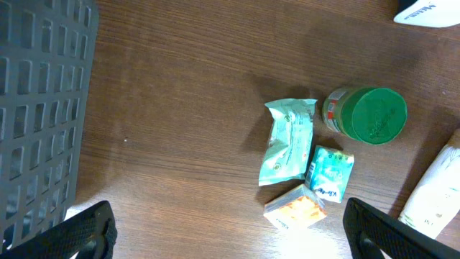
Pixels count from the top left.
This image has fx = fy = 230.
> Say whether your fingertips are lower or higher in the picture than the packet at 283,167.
Lower
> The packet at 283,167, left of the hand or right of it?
Right
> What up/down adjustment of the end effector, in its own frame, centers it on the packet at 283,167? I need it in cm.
Down 11.4 centimetres
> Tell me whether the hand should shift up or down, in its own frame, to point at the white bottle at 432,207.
Down
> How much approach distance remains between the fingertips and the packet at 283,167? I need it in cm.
19.2 centimetres
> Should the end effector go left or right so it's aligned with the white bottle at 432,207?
Right
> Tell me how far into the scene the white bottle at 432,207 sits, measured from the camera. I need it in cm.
35.9 centimetres
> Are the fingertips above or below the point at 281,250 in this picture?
Above
